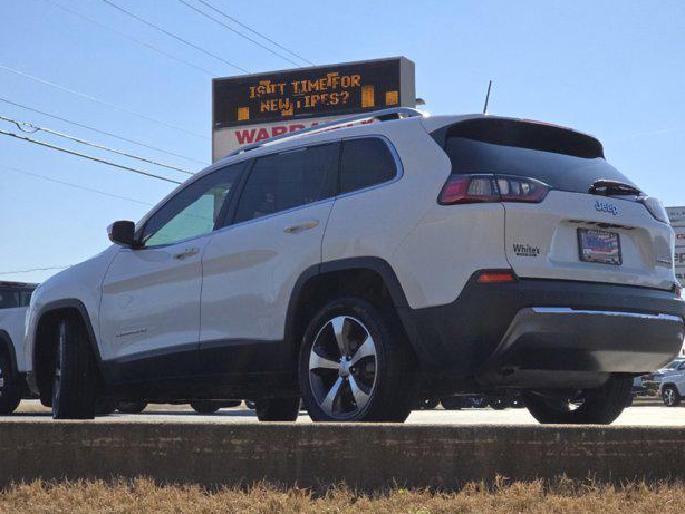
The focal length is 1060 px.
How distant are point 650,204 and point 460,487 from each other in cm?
273

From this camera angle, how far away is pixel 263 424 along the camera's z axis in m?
4.76

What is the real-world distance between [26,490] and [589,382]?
3.10 metres

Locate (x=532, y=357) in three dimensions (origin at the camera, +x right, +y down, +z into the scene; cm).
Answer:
(99, 52, 552)

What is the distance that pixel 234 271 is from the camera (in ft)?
22.0

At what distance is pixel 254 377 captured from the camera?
6586 mm

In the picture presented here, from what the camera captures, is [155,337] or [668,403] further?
[668,403]

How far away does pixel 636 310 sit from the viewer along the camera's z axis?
5.91 metres

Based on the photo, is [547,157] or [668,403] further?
[668,403]

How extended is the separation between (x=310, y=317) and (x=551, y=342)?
1.54 m

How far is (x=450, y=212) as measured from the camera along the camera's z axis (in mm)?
5548

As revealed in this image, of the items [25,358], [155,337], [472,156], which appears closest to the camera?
[472,156]

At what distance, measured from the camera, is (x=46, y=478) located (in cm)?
514

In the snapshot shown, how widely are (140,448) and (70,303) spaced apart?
3282 mm

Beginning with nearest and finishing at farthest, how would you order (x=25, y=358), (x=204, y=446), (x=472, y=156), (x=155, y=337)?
1. (x=204, y=446)
2. (x=472, y=156)
3. (x=155, y=337)
4. (x=25, y=358)

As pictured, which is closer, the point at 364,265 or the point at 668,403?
the point at 364,265

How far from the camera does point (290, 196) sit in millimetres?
6684

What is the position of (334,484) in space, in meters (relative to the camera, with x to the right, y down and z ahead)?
(-0.04, 0.95, 4.44)

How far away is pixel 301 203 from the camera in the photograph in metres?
6.56

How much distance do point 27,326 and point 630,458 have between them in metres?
5.69

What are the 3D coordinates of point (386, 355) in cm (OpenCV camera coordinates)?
(24, 53, 568)

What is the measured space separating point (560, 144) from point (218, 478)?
294cm

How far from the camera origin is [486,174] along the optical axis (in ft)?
18.5
